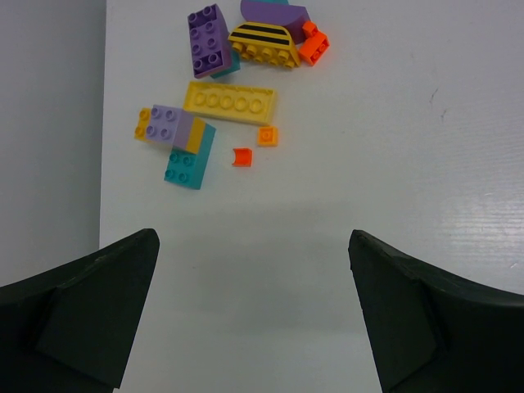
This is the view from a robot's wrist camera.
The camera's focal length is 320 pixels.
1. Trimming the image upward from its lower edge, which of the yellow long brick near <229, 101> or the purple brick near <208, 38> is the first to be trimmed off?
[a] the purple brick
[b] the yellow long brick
b
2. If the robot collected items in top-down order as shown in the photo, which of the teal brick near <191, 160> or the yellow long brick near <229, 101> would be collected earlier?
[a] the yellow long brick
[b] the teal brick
a
